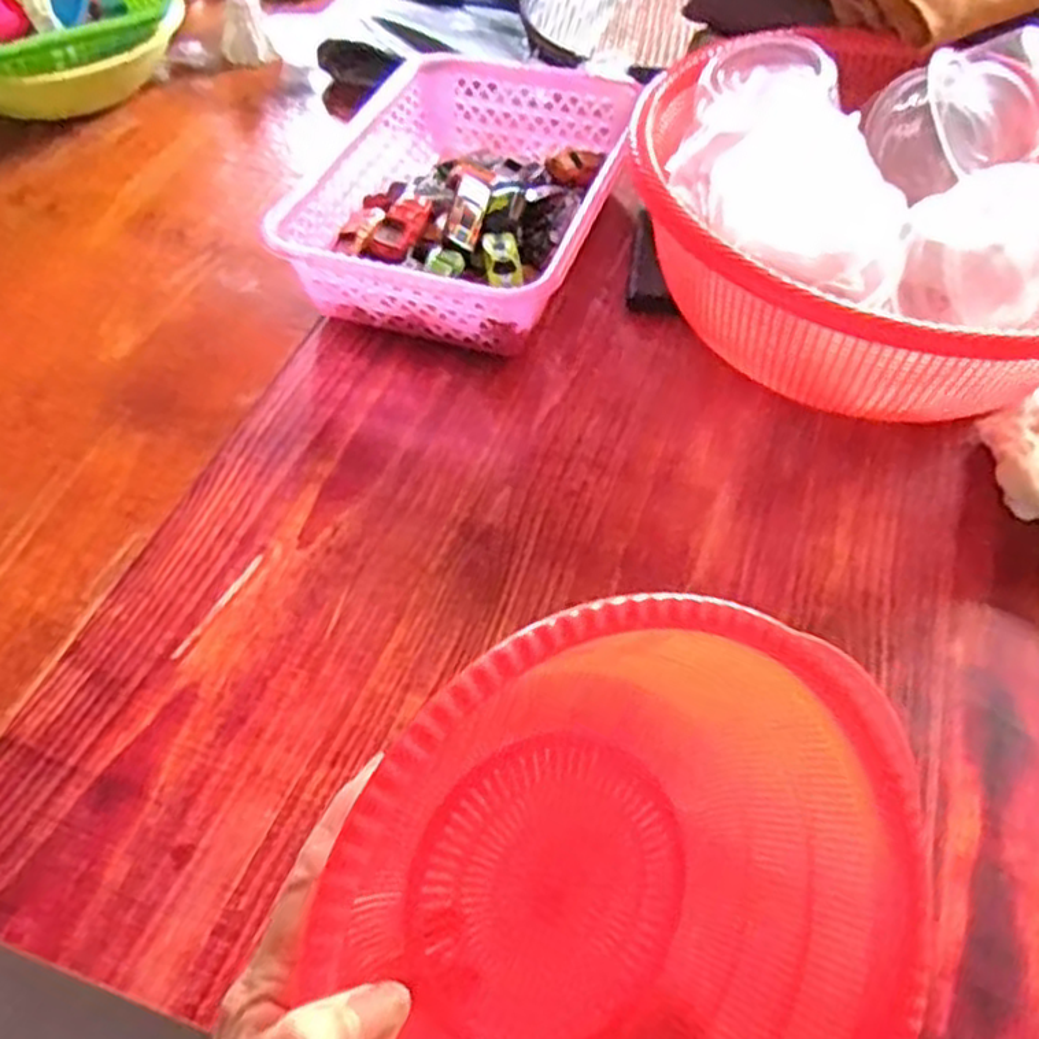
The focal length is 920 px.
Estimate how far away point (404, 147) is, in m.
0.681
